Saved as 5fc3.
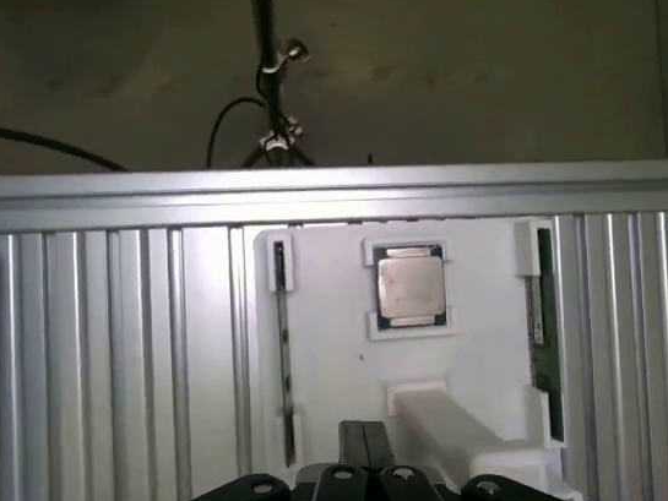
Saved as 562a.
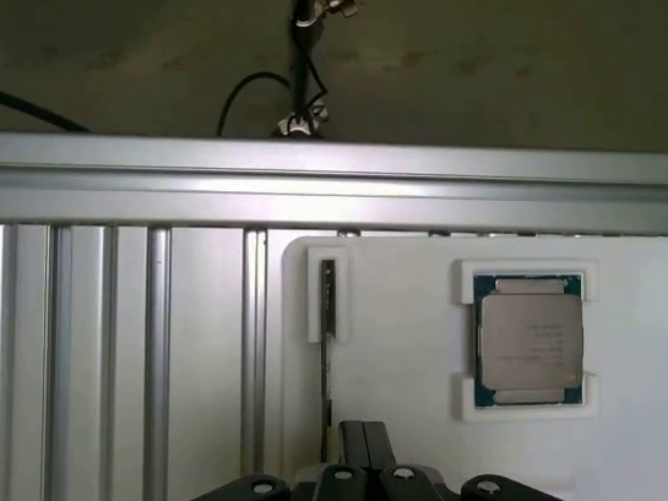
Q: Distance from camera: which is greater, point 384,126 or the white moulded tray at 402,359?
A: point 384,126
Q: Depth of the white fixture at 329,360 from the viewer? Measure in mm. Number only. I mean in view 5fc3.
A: 313
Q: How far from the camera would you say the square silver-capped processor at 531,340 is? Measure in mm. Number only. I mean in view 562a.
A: 192
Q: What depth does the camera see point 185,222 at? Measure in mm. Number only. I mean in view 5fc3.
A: 316
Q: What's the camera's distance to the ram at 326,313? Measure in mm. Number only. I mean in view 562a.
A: 175
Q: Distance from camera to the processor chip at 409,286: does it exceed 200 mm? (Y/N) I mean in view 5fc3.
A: Y.
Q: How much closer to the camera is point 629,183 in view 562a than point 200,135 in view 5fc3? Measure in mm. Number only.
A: 962
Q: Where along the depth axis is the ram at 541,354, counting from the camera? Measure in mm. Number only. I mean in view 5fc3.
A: 315
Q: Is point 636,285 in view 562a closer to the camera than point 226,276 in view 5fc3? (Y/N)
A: Y.
